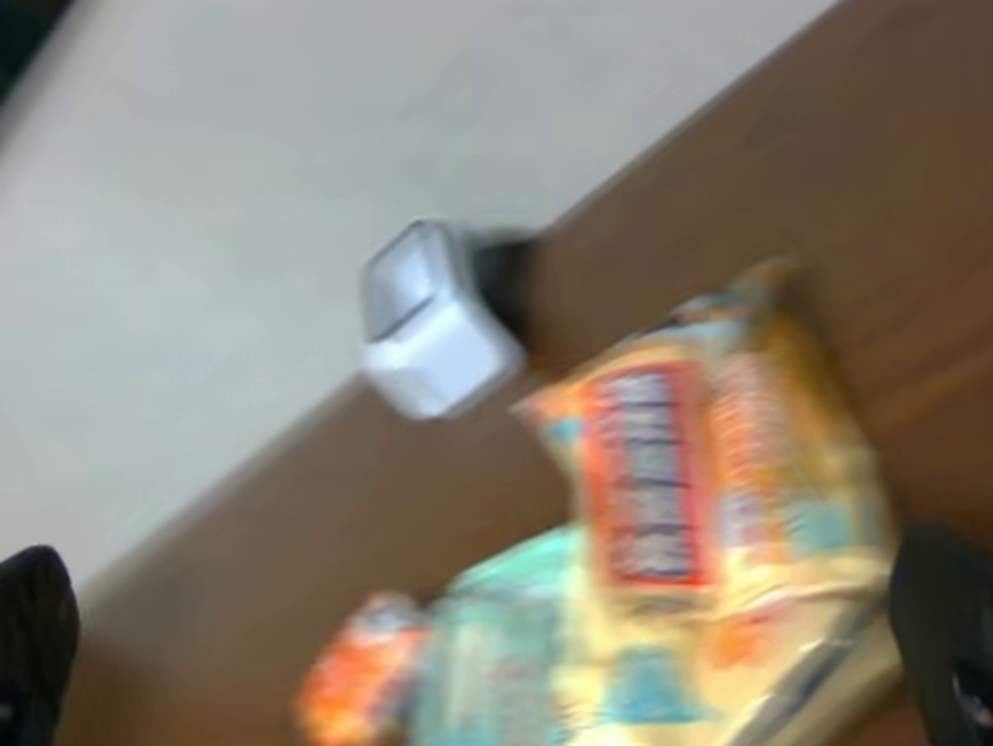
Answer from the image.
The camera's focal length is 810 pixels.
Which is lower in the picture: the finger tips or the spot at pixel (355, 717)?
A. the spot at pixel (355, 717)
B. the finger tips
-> A
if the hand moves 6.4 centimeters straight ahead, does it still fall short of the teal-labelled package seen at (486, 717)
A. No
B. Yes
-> B
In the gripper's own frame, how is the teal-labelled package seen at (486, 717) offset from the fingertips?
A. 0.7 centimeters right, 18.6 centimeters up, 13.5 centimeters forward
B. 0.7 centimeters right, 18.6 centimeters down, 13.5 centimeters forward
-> B
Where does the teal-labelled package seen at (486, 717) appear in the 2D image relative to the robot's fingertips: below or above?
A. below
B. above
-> A
